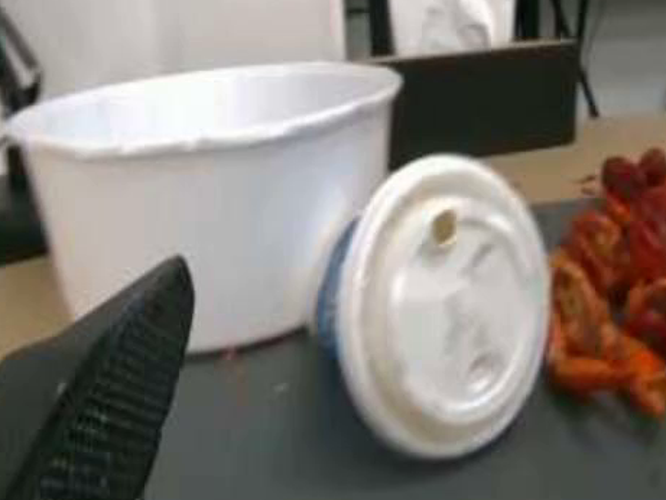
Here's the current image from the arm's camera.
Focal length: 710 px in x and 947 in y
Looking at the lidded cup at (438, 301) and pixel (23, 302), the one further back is pixel (23, 302).
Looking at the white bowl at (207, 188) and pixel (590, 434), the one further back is the white bowl at (207, 188).
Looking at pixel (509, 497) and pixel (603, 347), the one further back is pixel (603, 347).
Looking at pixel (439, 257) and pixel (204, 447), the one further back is pixel (204, 447).
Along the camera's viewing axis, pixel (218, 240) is 35.4 centimetres out.
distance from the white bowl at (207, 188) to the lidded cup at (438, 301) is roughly 13.1 centimetres
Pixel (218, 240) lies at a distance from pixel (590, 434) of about 18.6 centimetres.
